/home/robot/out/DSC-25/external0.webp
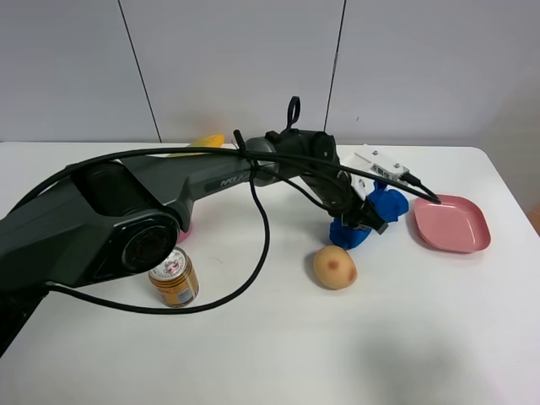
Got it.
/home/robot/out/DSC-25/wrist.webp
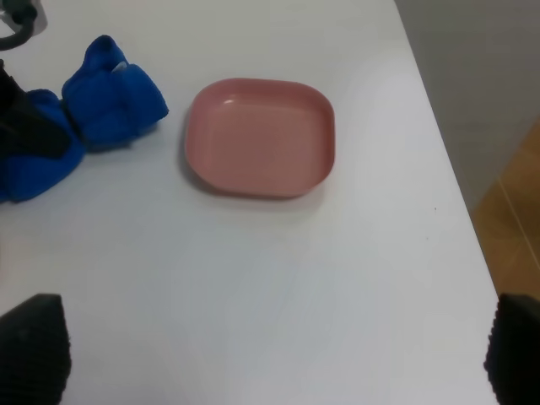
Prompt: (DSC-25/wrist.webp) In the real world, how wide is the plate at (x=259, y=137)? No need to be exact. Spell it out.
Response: One hundred forty-six millimetres.

